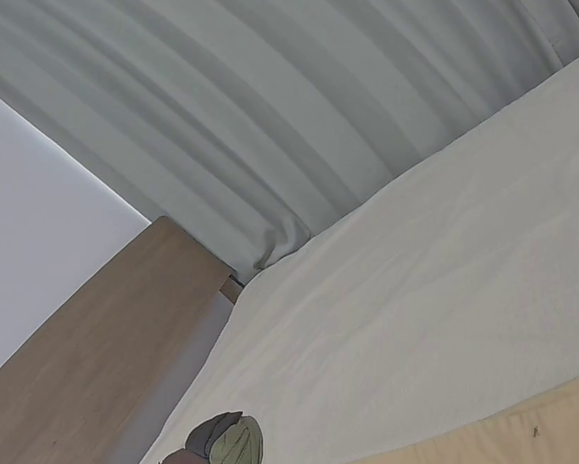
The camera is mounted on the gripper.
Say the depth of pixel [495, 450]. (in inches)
9.6 in
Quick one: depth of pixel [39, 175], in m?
1.312 m
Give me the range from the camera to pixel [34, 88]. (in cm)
131.9 cm
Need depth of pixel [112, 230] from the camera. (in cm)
139.0 cm
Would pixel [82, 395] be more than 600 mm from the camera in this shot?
yes
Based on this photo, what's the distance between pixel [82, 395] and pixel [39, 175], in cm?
94.3 cm
